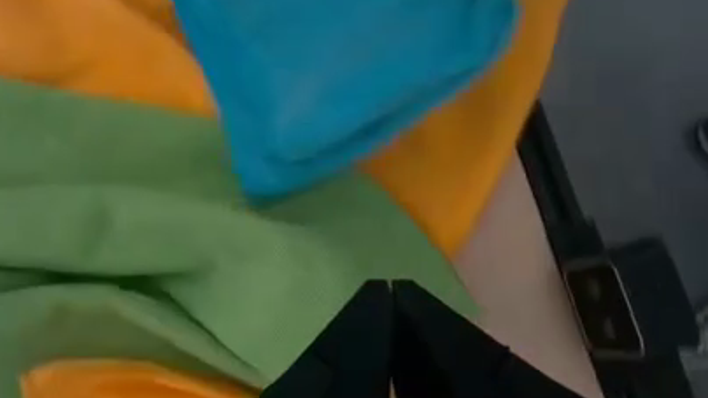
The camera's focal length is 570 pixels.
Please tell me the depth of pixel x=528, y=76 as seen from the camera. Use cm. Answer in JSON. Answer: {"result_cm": 28.9}
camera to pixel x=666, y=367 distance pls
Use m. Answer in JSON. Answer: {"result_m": 0.226}
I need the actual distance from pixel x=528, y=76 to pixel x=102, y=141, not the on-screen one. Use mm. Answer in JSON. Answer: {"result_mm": 214}
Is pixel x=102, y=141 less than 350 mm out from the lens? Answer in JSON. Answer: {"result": true}
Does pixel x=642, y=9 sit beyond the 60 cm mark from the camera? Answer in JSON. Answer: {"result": true}
